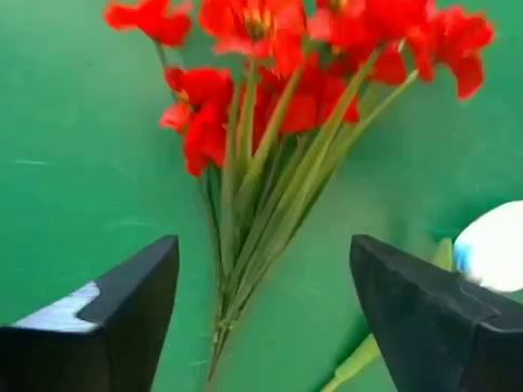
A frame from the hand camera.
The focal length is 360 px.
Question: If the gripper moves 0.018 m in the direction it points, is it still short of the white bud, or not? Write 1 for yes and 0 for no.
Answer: 1

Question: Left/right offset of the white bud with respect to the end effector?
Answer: Right: 0.108 m.

